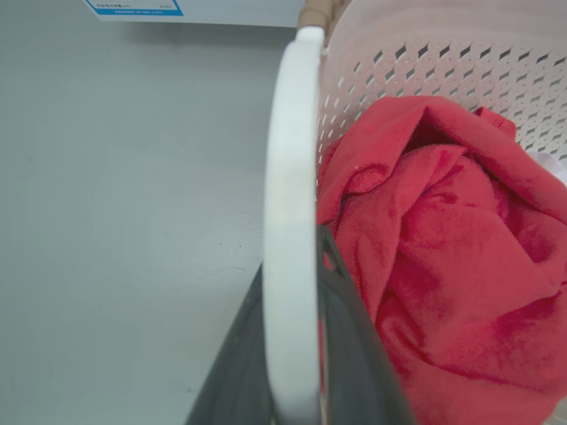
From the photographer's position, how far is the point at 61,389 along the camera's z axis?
0.762 ft

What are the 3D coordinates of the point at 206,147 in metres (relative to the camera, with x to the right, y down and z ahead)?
(-0.068, -0.058, 0.265)

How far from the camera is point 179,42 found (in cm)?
27.7

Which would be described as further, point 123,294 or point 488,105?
point 123,294

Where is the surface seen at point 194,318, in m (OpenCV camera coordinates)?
(-0.076, 0.090, 0.245)

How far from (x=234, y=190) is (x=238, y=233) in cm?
3.9

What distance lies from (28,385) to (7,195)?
0.162 metres

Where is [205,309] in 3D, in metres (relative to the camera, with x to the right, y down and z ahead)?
(-0.066, 0.083, 0.247)

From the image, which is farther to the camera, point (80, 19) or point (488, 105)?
point (80, 19)

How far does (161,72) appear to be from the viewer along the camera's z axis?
273 mm

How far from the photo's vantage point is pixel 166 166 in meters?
0.262

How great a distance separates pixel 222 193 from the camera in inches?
10.25

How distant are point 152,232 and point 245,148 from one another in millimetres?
110

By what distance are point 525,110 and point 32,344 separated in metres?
0.425

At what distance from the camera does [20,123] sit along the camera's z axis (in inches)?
10.37

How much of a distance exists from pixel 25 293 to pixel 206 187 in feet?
0.580

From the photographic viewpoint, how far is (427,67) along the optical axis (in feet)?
0.539

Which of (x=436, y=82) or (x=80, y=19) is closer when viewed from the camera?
(x=436, y=82)

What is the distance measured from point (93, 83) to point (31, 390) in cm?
27.0

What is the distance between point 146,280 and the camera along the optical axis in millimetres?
248

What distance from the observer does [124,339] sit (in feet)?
0.790
